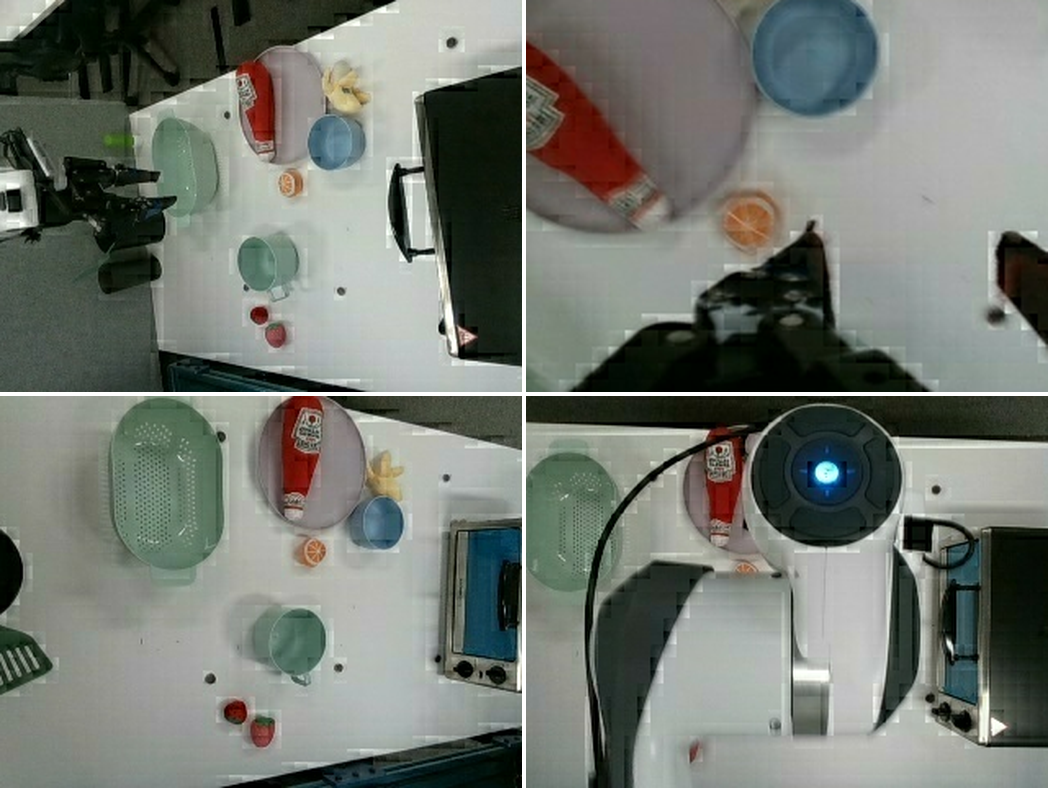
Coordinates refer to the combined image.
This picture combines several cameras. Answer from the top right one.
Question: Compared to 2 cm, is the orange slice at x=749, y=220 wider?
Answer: yes

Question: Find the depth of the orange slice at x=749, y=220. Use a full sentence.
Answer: The orange slice at x=749, y=220 appears at a camera distance of 0.590 m.

